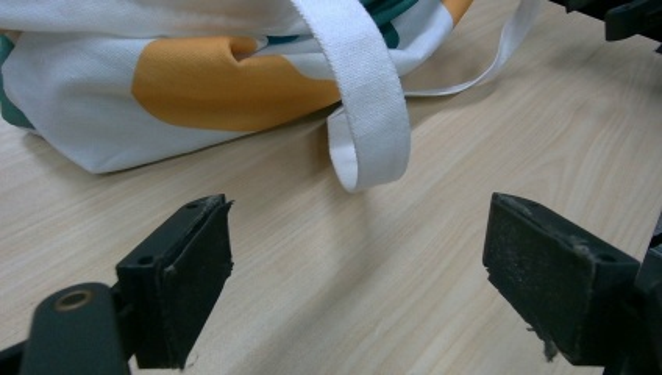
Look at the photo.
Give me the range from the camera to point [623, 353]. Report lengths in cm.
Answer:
6.0 cm.
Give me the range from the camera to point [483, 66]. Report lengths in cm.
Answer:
31.1 cm.
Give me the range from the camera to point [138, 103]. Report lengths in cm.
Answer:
15.7 cm.
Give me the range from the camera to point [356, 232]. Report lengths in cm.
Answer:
17.8 cm.
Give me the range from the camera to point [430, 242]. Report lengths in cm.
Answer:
17.9 cm.
